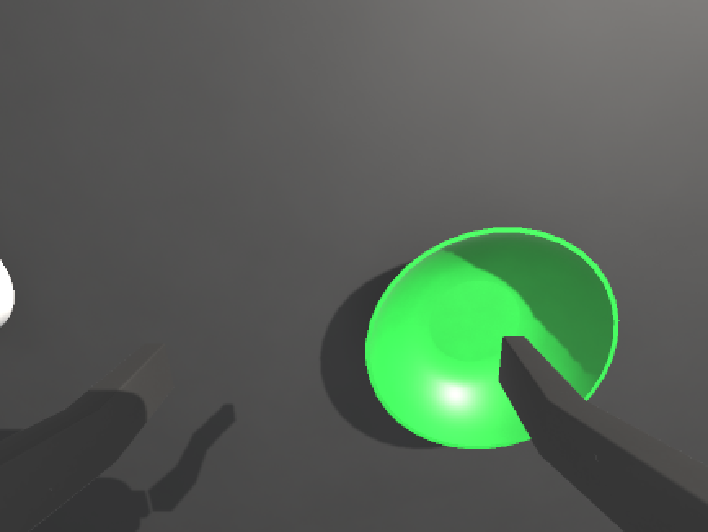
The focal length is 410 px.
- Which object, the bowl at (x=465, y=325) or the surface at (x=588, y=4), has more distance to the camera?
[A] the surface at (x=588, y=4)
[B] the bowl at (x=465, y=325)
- [B] the bowl at (x=465, y=325)
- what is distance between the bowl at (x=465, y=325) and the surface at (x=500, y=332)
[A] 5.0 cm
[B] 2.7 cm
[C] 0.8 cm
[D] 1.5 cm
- [B] 2.7 cm
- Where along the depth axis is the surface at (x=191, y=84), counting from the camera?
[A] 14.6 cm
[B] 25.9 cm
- [B] 25.9 cm
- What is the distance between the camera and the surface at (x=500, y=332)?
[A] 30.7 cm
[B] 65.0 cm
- [A] 30.7 cm
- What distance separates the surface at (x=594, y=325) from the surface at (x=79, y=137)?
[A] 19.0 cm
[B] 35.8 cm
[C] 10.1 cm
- [B] 35.8 cm
